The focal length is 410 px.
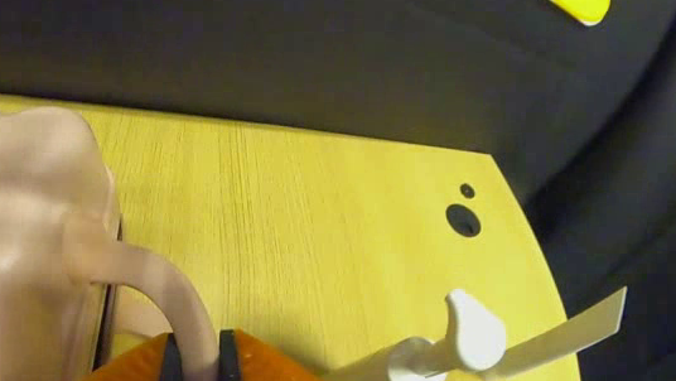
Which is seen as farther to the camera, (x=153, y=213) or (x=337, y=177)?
(x=337, y=177)

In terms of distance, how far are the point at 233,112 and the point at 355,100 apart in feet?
0.49

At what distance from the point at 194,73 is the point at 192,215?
0.571ft

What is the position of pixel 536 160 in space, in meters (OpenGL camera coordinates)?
(0.395, 0.051, -0.727)

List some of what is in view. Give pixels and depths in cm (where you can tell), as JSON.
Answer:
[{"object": "light wooden table", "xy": [304, 218], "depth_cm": 43.0}, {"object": "flat white tube", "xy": [556, 338]}]

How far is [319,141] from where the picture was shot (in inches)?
20.43

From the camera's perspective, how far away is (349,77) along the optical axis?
453 millimetres

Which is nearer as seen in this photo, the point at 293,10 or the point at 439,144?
the point at 293,10

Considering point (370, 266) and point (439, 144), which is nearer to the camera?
point (370, 266)

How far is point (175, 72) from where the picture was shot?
1.296 ft

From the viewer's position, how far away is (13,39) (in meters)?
0.28

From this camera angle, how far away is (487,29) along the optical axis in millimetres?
414

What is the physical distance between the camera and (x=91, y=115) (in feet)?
1.30

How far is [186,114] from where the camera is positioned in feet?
1.50

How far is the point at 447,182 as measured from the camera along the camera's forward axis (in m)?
0.57

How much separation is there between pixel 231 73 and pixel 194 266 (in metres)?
0.23

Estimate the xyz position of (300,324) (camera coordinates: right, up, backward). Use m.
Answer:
(-0.026, -0.136, -0.349)

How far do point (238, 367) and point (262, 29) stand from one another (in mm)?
350
